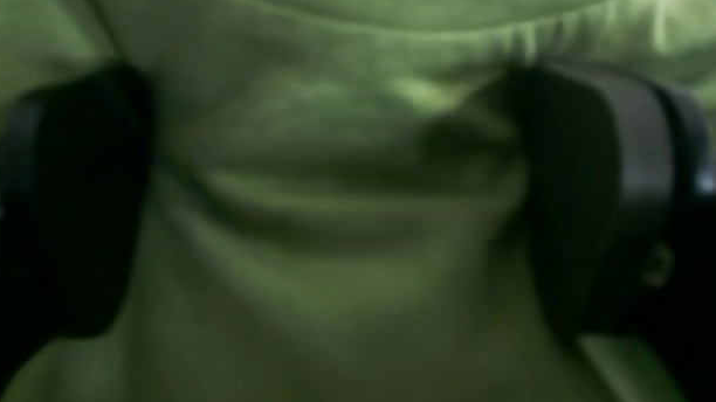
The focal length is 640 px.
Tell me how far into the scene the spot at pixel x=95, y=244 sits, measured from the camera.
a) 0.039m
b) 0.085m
b) 0.085m
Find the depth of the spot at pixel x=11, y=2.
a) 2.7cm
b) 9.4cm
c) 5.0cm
b) 9.4cm
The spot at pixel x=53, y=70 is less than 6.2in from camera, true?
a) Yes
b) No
a) Yes
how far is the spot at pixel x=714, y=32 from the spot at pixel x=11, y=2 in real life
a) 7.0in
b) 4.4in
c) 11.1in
b) 4.4in
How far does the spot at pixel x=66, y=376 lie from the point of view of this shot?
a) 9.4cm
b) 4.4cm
a) 9.4cm
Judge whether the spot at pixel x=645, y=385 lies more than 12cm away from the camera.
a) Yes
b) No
b) No
